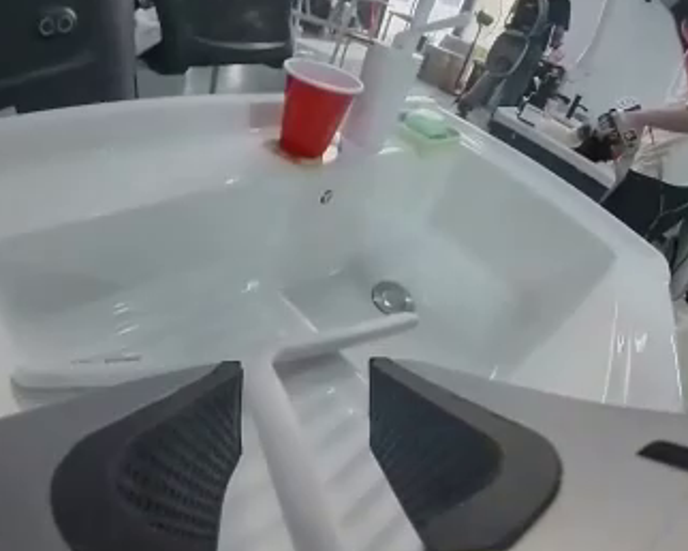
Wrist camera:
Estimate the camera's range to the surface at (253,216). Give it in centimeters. I'd say 27.8 centimeters.
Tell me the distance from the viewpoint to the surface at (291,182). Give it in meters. I'd estimate 0.280 meters.
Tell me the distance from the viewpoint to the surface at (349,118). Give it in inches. Maybe 13.0 inches.
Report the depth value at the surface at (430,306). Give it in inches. Around 18.3 inches.
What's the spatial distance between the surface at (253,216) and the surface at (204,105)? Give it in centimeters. It comes to 11.3 centimeters.
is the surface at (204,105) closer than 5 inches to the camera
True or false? False
